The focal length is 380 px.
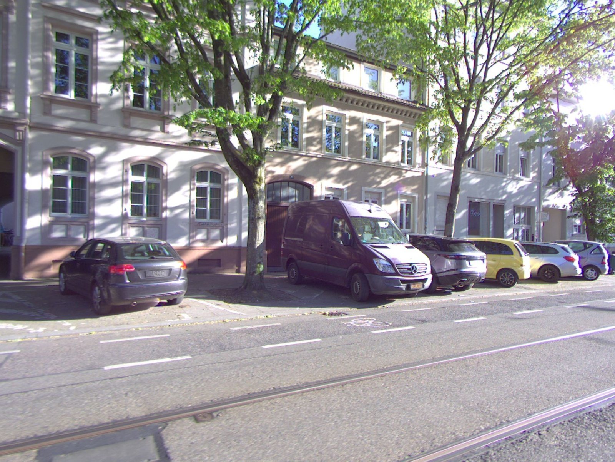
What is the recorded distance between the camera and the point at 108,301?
6.93m

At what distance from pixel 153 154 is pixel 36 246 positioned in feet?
14.6

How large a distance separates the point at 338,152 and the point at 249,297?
957 centimetres

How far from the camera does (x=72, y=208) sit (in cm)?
1209

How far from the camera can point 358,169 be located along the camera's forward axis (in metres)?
17.3

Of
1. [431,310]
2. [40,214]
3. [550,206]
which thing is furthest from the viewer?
[550,206]

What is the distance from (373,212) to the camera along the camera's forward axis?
10574mm

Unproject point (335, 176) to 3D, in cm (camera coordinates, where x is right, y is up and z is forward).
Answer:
(123, 228, 1665)

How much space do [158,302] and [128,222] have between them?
526 centimetres

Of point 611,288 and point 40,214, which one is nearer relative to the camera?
point 40,214

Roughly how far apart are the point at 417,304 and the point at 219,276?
6652 mm

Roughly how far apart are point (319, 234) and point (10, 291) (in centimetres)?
793

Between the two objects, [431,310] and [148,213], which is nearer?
[431,310]

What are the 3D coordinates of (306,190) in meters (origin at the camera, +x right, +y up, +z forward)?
(-0.04, 1.68, 16.48)

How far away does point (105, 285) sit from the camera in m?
6.89

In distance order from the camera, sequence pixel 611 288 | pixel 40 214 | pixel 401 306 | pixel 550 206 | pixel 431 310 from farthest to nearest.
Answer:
pixel 550 206 → pixel 611 288 → pixel 40 214 → pixel 401 306 → pixel 431 310

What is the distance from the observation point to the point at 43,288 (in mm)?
9566

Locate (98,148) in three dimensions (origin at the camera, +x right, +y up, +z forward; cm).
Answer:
(-672, 255, 1201)

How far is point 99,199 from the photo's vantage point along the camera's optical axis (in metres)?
12.0

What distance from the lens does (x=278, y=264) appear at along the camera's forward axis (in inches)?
612

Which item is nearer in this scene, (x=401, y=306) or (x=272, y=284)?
(x=401, y=306)

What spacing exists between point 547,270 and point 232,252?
12.3m

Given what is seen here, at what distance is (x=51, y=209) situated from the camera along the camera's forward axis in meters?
11.9
